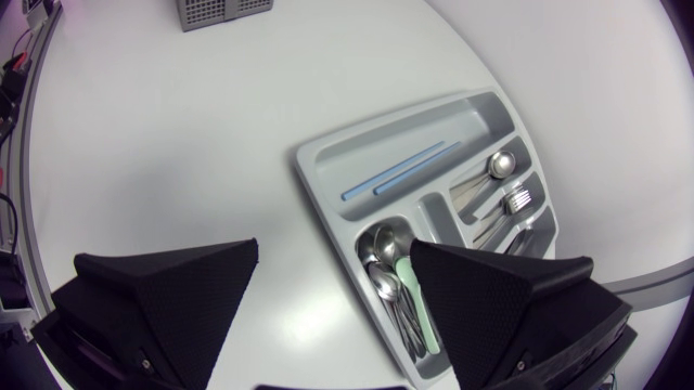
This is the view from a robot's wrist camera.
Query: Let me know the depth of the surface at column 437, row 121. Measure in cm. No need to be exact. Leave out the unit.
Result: 33
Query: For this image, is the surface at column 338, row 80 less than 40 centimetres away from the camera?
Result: Yes.
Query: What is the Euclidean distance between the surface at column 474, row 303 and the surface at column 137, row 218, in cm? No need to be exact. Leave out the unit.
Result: 26
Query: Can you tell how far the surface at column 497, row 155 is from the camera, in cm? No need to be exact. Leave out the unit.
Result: 33
